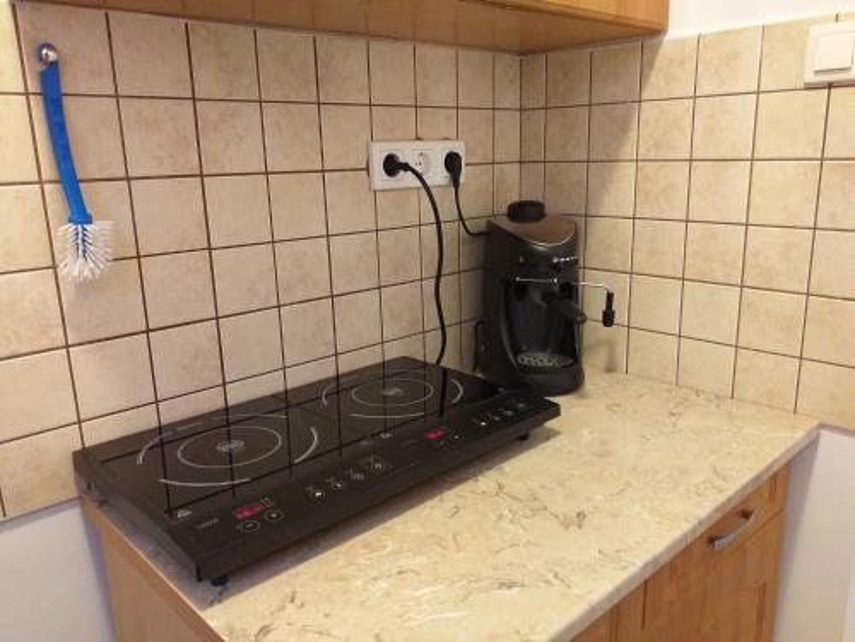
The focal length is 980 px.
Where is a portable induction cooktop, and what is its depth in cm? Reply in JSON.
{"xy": [300, 457], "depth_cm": 125.0}
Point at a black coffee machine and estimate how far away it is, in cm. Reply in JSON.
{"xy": [534, 302], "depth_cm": 156.9}
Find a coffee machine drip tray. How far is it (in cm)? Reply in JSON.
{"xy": [544, 360], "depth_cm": 158.1}
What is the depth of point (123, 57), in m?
1.25
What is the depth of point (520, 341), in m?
1.60
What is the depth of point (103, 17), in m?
1.23
